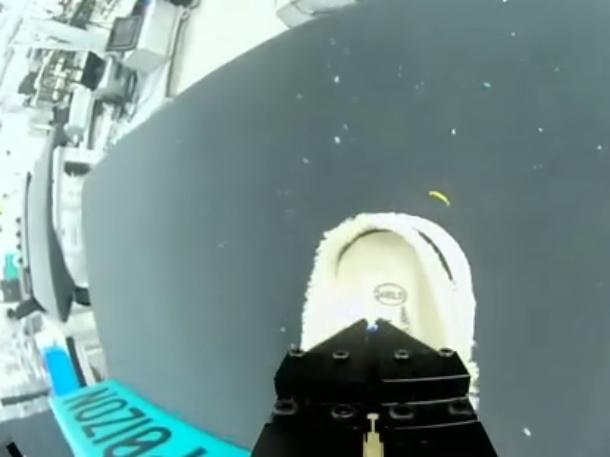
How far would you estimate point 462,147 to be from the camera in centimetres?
14.8

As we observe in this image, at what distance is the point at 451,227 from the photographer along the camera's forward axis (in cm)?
15.3

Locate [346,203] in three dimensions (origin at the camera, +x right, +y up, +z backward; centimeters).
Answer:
(2.5, 1.5, -18.7)

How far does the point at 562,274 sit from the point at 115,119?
2.52m

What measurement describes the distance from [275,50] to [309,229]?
14.4cm

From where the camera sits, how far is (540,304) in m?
0.13

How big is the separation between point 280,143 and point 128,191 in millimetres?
253

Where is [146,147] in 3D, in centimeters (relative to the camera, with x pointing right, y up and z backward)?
(-19.2, 9.0, -32.5)

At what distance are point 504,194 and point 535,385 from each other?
11.6 centimetres

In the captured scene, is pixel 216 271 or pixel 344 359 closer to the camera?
pixel 344 359

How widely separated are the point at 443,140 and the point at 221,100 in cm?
19.0

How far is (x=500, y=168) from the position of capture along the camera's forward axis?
0.14 metres

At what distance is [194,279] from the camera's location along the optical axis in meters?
0.27

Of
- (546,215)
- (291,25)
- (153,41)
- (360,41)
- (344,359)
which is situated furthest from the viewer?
(153,41)

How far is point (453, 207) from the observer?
0.499 ft

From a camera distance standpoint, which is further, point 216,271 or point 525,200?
point 216,271

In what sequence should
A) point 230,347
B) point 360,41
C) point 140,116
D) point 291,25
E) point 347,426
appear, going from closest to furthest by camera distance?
point 347,426 < point 360,41 < point 230,347 < point 291,25 < point 140,116

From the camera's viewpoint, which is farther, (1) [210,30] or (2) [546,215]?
(1) [210,30]

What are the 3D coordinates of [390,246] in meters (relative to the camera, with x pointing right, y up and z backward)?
(0.037, -0.008, -0.131)

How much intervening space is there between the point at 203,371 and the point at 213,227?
148mm

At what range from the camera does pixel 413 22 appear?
15.7cm

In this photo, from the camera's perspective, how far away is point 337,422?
0.07 m

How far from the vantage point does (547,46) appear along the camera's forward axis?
0.11 metres
